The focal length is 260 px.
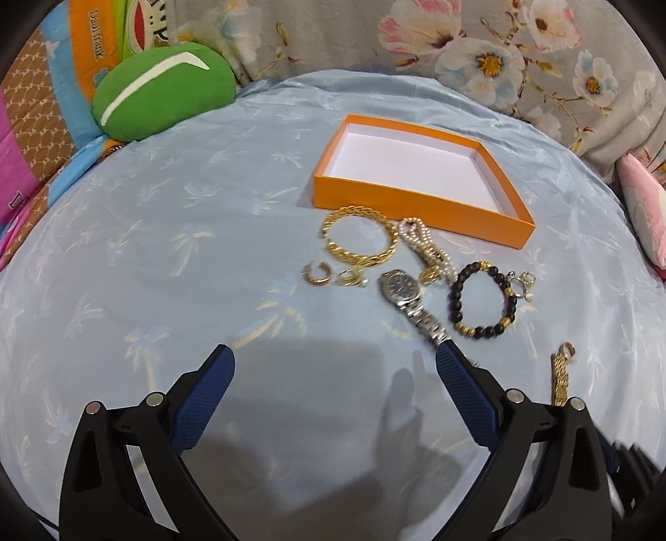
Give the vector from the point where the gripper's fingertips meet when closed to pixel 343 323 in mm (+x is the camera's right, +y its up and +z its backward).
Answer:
(6, 4, -18)

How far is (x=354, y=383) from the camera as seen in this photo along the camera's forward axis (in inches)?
4.94

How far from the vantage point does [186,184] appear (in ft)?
0.803

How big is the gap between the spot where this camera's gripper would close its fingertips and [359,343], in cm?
1.9

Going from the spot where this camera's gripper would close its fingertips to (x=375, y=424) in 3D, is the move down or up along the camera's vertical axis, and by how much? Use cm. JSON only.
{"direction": "down", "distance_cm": 4.2}

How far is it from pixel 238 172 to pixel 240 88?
0.469m

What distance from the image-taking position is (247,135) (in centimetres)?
33.7

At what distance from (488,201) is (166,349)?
0.334m

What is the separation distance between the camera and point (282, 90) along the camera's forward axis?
1.466 ft

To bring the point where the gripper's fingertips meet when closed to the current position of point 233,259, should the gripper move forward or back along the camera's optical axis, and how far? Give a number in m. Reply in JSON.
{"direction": "forward", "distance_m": 0.046}

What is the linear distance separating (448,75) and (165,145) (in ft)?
2.004

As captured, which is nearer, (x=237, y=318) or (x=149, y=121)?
(x=237, y=318)

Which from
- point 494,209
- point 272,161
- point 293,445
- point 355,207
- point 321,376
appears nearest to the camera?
point 293,445

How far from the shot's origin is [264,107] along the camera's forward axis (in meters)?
0.407

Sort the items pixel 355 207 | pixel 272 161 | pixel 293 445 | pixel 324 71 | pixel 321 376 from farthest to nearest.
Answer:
pixel 324 71 > pixel 272 161 > pixel 355 207 > pixel 321 376 > pixel 293 445

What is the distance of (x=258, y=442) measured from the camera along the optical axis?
10.2cm

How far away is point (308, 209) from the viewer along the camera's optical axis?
217mm

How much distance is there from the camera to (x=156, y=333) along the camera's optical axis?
134 millimetres

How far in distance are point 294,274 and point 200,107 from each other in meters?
0.506

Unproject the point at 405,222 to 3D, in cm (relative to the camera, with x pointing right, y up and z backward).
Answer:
(6.0, 4.0, -20.5)

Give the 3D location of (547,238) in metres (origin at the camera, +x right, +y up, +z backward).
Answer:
(0.249, 0.038, -0.219)

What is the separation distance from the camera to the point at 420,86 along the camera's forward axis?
0.395m

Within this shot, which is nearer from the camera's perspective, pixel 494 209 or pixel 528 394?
pixel 528 394

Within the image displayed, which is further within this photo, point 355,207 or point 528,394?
point 355,207

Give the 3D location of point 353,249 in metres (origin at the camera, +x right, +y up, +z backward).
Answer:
(0.015, 0.015, -0.187)

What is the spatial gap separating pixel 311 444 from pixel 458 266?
15.9 cm

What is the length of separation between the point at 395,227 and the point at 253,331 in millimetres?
137
